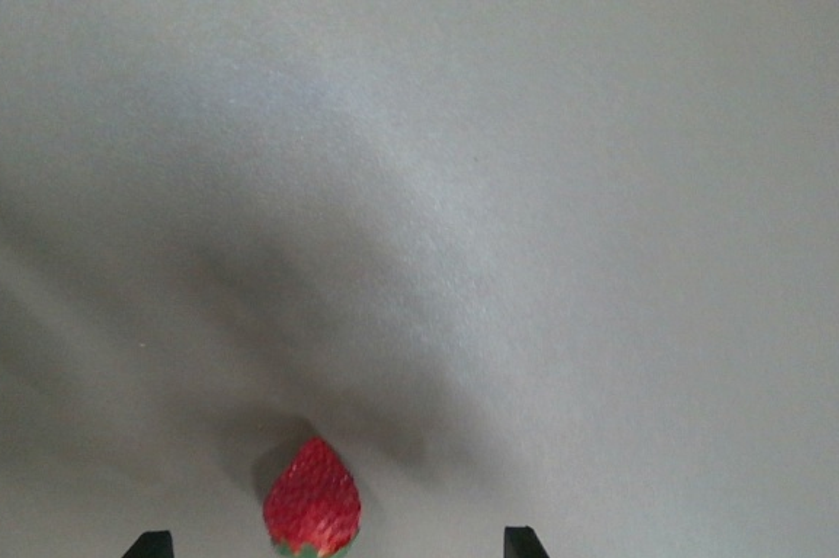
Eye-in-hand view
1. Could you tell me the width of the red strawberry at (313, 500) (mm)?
31mm
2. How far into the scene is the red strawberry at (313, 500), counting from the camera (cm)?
17.5cm
